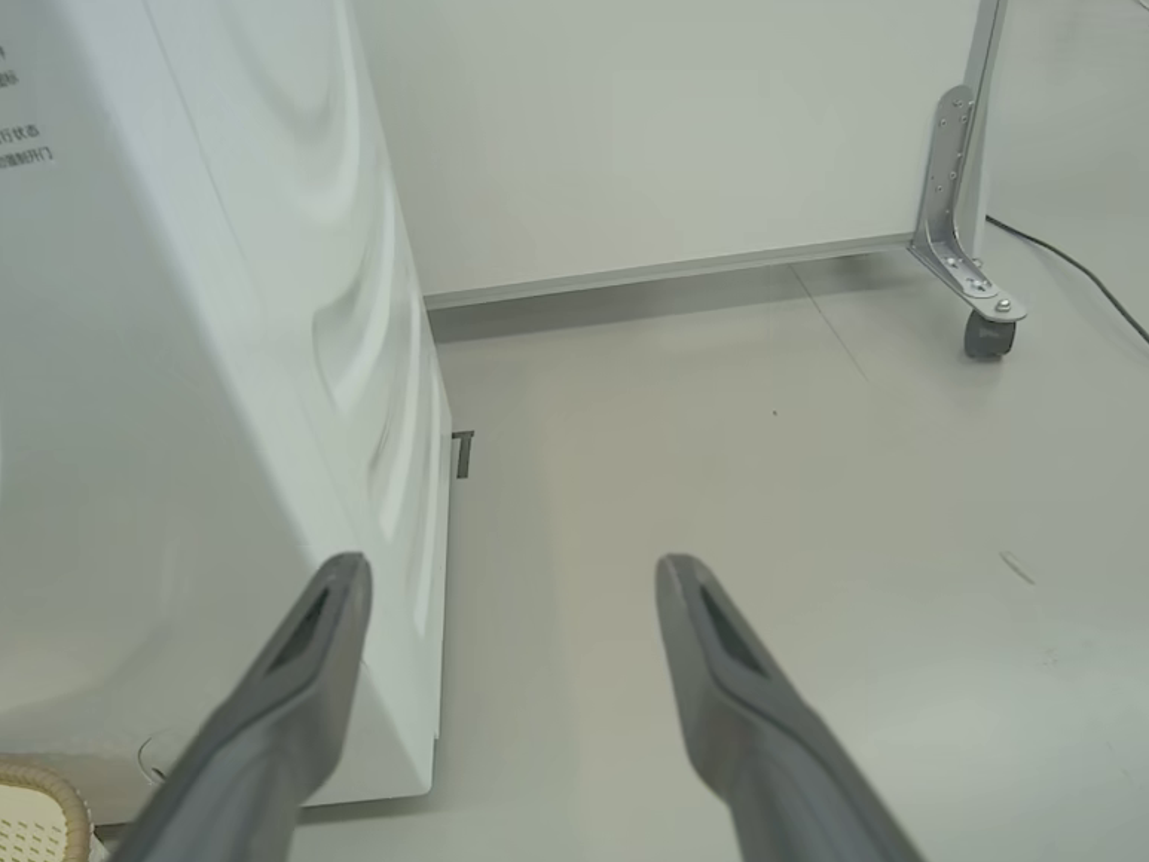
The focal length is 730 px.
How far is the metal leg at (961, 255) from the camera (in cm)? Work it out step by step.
True size ~ 23.4 cm
Opposite edges: (933, 133), (986, 359)
Size in the image = sqrt((986 - 933)**2 + (359 - 133)**2) = 232 px
Distance = focal length * true size / size in the image = 730 * 23.4 / 232 = 73.6 cm
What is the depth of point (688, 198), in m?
0.776
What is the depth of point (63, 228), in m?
0.211
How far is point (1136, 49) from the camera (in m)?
1.362
